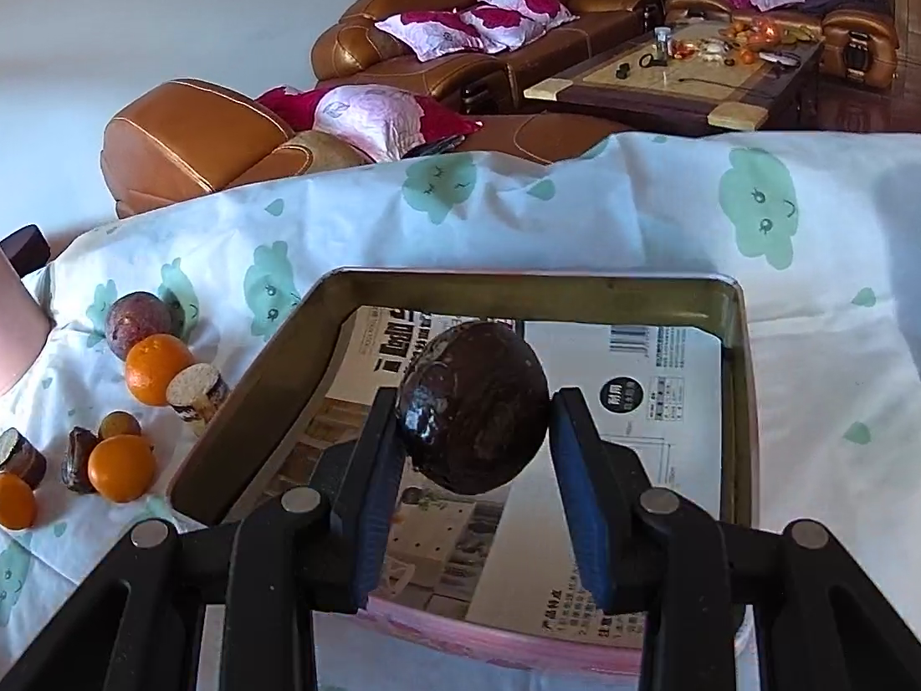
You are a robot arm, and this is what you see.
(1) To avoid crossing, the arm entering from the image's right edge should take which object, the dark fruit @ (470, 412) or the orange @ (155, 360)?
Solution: The dark fruit
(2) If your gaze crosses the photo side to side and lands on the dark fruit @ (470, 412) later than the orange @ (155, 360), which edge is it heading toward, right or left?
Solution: Right
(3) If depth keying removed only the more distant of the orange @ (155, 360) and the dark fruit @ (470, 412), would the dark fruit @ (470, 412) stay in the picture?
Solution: Yes
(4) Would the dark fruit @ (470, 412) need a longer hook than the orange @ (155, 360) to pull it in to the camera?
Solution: No
